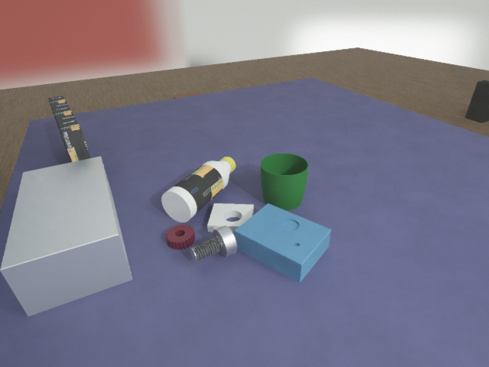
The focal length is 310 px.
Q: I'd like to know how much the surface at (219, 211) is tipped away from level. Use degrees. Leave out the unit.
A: 0
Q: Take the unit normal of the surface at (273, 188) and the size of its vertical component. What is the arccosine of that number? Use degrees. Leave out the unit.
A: 87
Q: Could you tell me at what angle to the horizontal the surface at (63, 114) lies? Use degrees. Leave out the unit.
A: 0
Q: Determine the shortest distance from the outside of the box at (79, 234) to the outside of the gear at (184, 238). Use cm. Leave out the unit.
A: 5.4
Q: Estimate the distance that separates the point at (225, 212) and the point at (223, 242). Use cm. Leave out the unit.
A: 8.6
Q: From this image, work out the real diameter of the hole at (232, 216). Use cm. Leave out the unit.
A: 2.7
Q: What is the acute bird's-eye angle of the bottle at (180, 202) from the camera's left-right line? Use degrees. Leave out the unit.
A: 61
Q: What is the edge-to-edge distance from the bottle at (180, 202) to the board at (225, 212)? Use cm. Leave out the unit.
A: 0.8
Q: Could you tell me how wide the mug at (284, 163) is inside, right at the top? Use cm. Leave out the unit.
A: 7.2
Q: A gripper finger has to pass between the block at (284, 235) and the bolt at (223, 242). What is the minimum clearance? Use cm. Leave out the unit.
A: 0.5
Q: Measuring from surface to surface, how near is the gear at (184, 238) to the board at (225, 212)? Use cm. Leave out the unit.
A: 2.0
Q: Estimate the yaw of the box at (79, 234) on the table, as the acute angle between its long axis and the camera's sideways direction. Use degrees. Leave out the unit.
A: 64
